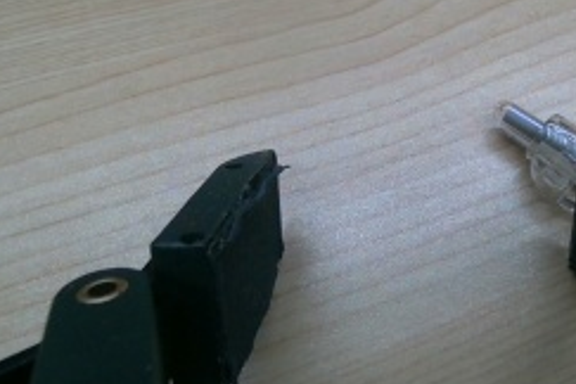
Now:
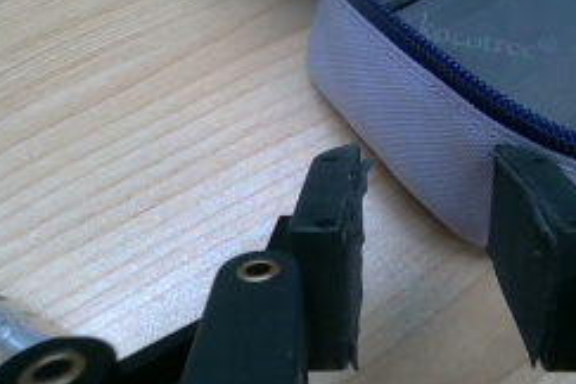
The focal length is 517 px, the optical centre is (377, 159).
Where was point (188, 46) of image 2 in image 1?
out of view
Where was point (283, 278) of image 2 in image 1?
on the gripper
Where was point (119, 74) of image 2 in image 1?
out of view
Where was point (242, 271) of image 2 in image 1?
on the gripper
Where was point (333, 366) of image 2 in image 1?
on the gripper
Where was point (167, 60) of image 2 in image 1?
out of view
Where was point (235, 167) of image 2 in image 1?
out of view
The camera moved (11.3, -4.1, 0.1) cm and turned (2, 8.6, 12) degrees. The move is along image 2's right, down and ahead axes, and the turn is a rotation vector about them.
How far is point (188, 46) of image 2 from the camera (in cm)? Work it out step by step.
Match in image 1: out of view, so can't triangulate
Depth ≈ 17.0 cm
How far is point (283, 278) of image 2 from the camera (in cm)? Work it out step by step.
Match in image 1: it moves with the camera, so can't triangulate
Depth ≈ 6.7 cm
